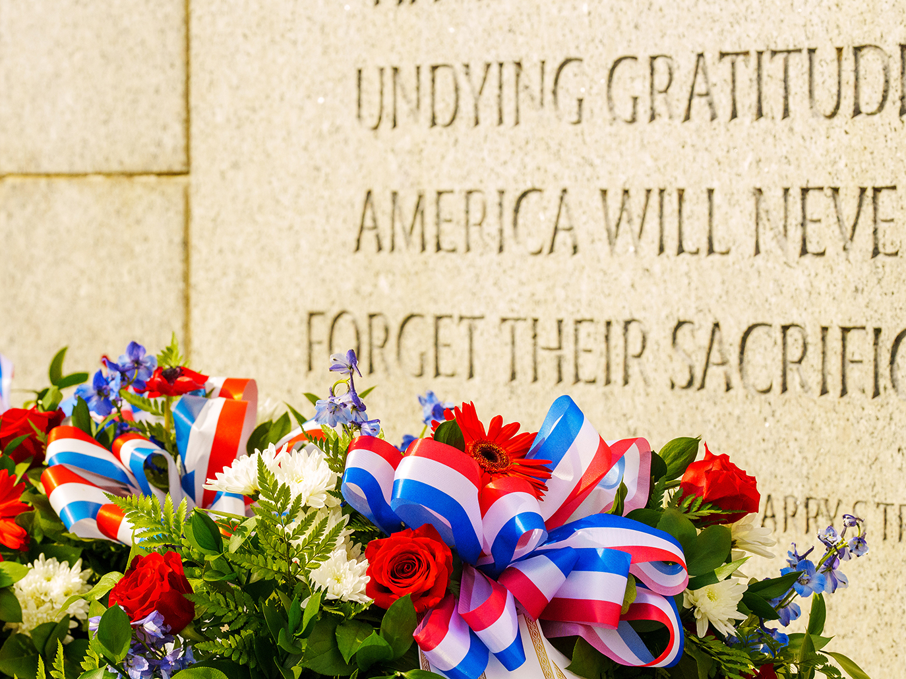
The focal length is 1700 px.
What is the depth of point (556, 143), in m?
1.966
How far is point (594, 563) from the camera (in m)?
1.245
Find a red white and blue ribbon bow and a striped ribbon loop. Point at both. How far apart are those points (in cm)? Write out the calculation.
Red white and blue ribbon bow: at (529, 543), depth ≈ 123.5 cm
Striped ribbon loop: at (441, 495), depth ≈ 122.0 cm
Difference in the image plane ≈ 7.2 cm
Depth difference = 123.5 - 122.0 = 1.5 cm
Straight-line distance = √(difference in the image plane² + depth difference²) = √(7.2² + 1.5²) = 7.4 cm
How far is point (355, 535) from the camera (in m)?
1.295
